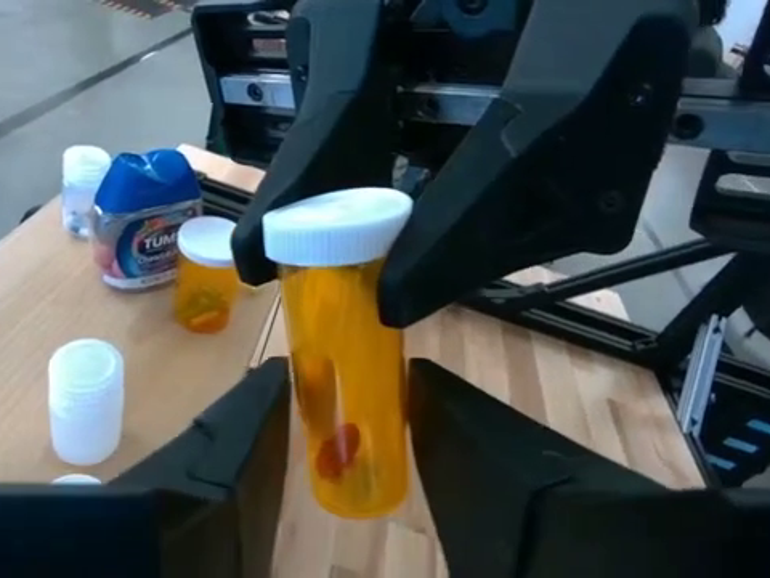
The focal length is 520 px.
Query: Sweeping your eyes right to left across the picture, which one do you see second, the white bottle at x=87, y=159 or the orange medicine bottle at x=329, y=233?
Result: the white bottle
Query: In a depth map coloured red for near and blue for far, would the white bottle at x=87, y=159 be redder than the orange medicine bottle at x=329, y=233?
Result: no
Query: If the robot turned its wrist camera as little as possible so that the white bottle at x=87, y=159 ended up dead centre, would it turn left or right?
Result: left
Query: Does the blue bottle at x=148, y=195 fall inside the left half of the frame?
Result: yes
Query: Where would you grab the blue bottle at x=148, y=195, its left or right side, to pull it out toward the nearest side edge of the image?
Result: left
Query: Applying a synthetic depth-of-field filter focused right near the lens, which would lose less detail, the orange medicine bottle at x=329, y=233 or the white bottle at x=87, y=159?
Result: the orange medicine bottle
